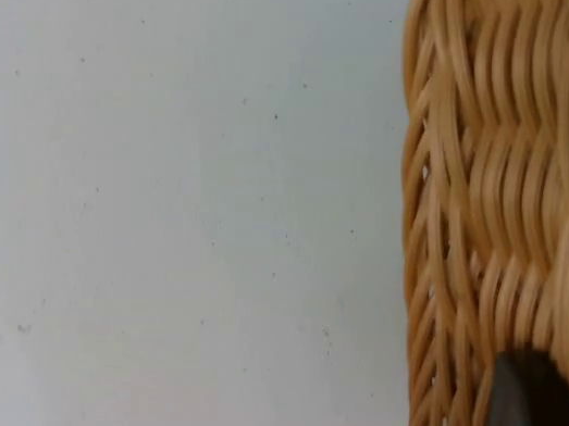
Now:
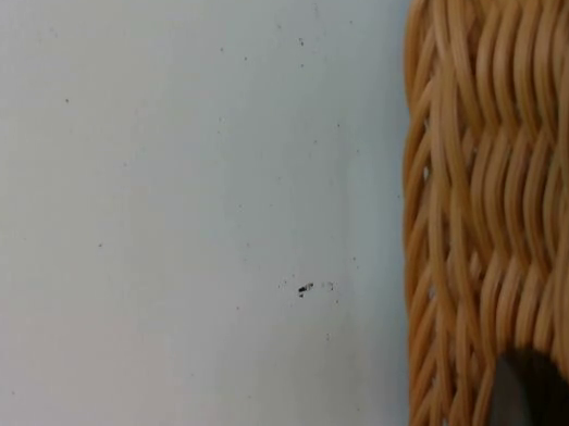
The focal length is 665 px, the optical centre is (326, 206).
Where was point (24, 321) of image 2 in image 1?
out of view
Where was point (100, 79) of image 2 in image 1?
[140, 424]
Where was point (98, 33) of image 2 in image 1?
[135, 382]
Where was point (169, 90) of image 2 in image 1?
[207, 410]
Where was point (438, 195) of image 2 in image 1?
moved
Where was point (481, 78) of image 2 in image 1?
moved
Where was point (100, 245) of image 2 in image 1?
out of view
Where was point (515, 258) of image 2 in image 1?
moved
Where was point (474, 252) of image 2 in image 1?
moved
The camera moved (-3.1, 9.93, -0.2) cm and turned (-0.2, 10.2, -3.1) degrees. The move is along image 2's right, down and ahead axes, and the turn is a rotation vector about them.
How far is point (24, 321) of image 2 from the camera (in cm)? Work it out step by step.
Same point in image 1: out of view, so can't triangulate
Estimated depth ≈ 18.7 cm
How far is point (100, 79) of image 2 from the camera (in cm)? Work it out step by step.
Same point in image 1: (140, 424)
Lens distortion: small
With the camera's turn undone = (140, 424) rotated by (0.2, -10.2, 3.1) degrees = (-8, 422)
Parallax in y = 422 − 79 = 343 px
Pixels from centre = 422 − 206 = 216 px
Depth = (focal length × move down − pixels from centre × move ahead) ÷ parallax = (665 × 9.93 − 216 × (-0.2)) ÷ 343 = (6603.45 − (-43.2)) ÷ 343 = 6646.65 ÷ 343 = 19.4 cm
